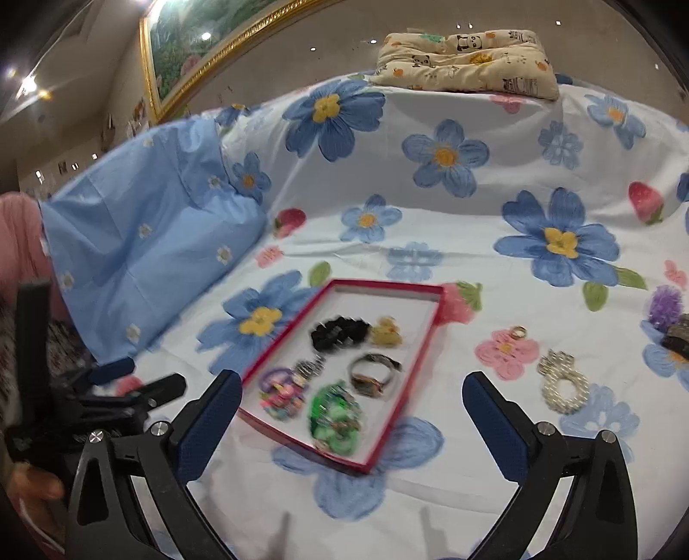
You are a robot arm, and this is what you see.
- At a 0.022 meters opening, is the black scrunchie too wide for the gripper fingers?
A. No B. Yes
- B
- what move in the camera's directions, left/right, up/down and forward/back, gets the red-rimmed tray at pixel x=391, y=366 to where the black scrunchie at pixel x=338, y=333 is?
A. 0.067 meters to the right, 0.033 meters down, 0.059 meters forward B. 0.067 meters to the left, 0.033 meters down, 0.059 meters forward C. 0.067 meters to the right, 0.033 meters up, 0.059 meters forward D. 0.067 meters to the left, 0.033 meters up, 0.059 meters forward
- D
